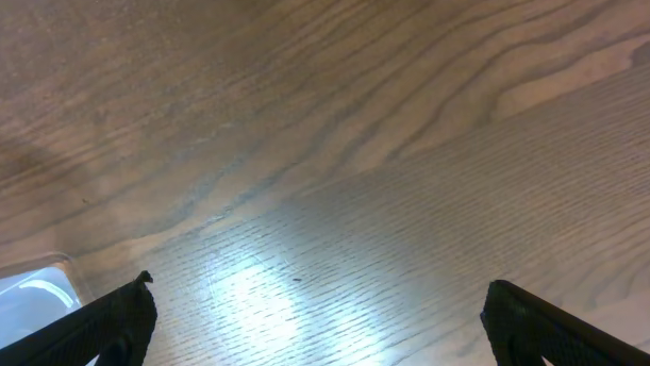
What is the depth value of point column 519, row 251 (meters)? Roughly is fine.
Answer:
0.27 meters.
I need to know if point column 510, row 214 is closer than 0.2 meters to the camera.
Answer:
No.
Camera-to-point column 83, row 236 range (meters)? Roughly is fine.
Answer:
0.24 meters.
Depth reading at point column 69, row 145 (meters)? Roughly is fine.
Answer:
0.23 meters.
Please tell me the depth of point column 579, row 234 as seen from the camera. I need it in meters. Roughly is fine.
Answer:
0.27 meters.
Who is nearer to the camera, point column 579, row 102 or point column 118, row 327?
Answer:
Point column 118, row 327.
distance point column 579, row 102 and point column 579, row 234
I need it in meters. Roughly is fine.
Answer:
0.10 meters.
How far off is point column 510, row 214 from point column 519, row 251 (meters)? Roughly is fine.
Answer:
0.03 meters.
